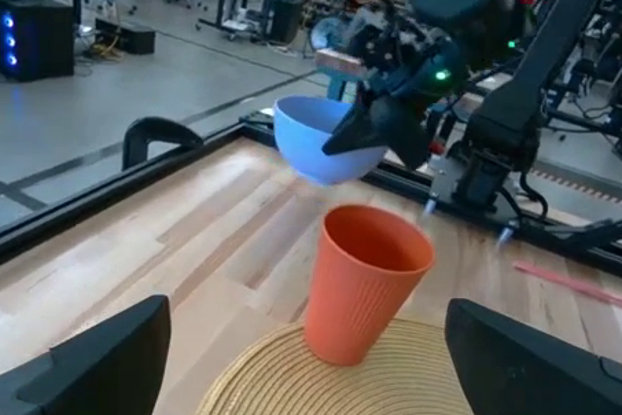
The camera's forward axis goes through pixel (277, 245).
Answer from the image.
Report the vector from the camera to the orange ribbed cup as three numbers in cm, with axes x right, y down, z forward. (5.0, 4.6, 32.0)
